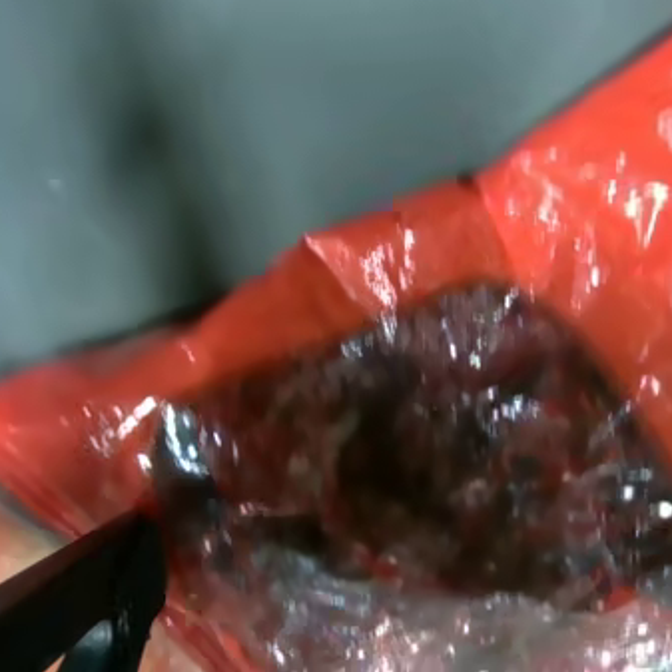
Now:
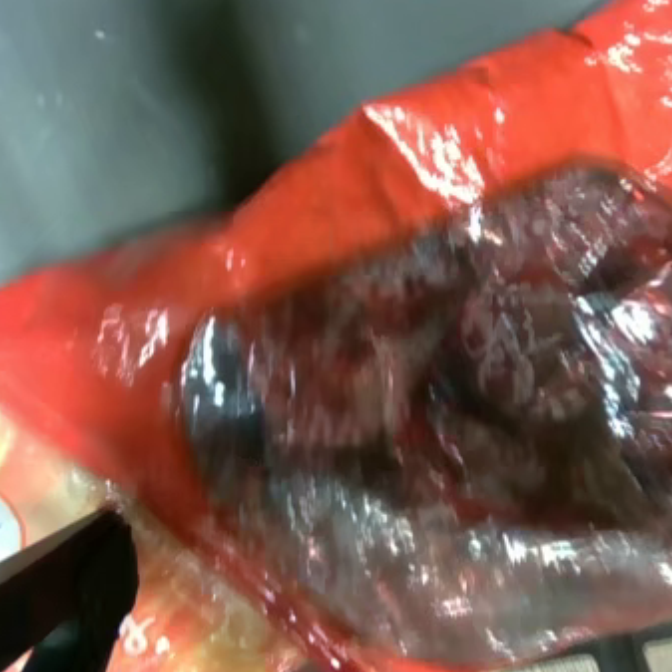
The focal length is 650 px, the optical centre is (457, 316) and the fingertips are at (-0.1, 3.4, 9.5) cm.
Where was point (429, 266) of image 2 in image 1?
[354, 362]
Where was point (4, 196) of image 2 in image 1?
out of view
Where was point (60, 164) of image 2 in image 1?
[19, 289]
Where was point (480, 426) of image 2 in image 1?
[397, 503]
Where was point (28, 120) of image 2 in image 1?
out of view
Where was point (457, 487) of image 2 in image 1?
[378, 557]
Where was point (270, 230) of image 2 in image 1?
[224, 332]
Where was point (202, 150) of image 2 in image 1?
[149, 273]
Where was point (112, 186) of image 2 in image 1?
[66, 305]
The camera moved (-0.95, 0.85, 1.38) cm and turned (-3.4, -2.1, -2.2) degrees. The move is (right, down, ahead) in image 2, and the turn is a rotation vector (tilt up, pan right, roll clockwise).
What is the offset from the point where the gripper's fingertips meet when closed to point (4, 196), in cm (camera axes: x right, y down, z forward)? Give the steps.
In image 1: out of view, so can't triangulate
Depth: about 9.3 cm
Right of the camera = (x - centre x) * depth / focal length = (4 - 457) * 9.3 / 650 = -6.5 cm
Down from the camera = (y - centre y) * depth / focal length = (196 - 316) * 9.3 / 650 = -1.7 cm
From the fingertips = (right, down, depth) - fingertips = (-6.5, -1.7, 9.3) - (-0.1, 3.4, 9.5) = (-6.4, -5.1, -0.2) cm
Would the fingertips close on that exact spot? no
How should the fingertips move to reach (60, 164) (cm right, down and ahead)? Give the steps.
In image 1: (19, 289)
Lens distortion: small
Without the rotation = (19, 289) rotated by (3.4, 2.1, 2.2) degrees = (53, 235)
Disparity in y = 235 - 164 = 71 px
Pixels from centre = 235 - 316 = -81 px
Depth = (focal length * move down - pixels from centre * move ahead) / disparity = (650 * 0.85 - (-81) * 1.38) / 71 = (552.5 - (-111.78)) / 71 = 664.28 / 71 = 9.4 cm
Right of the camera = (x - centre x) * depth / focal length = (60 - 457) * 9.4 / 650 = -5.7 cm
Down from the camera = (y - centre y) * depth / focal length = (164 - 316) * 9.4 / 650 = -2.2 cm
From the fingertips = (right, down, depth) - fingertips = (-5.7, -2.2, 9.4) - (-0.1, 3.4, 9.5) = (-5.6, -5.6, -0.1) cm
Would the fingertips close on that exact spot? no
